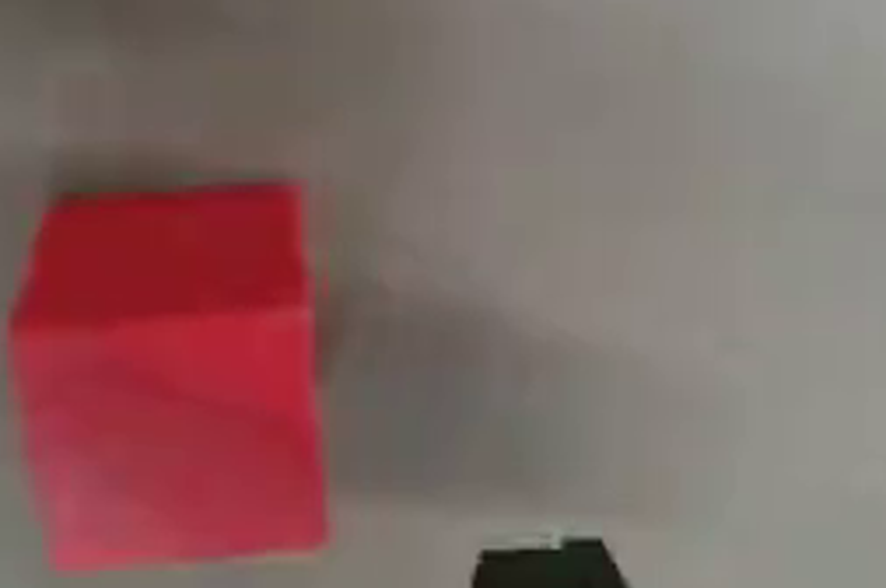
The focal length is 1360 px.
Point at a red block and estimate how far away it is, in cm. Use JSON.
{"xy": [162, 330], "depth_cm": 15.1}
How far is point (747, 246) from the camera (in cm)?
18.9
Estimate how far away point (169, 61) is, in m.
0.17
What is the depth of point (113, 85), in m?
0.18
